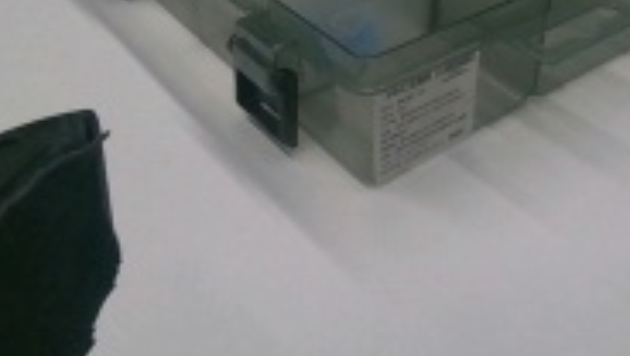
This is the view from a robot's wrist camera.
How much farther the point at (611, 104) is than the point at (63, 241) from the camera: 138 mm.
The point at (224, 107) lies at roughly 228 mm from the camera.
Of the point at (11, 42) and the point at (46, 131), the more distant from the viewpoint is the point at (11, 42).
In camera coordinates, the point at (484, 1) has a depth of 216 mm.
From the viewpoint of this photo, the point at (118, 203) is 200 mm away.
The estimated distance from the point at (224, 107) to the point at (63, 241) is 151 mm.
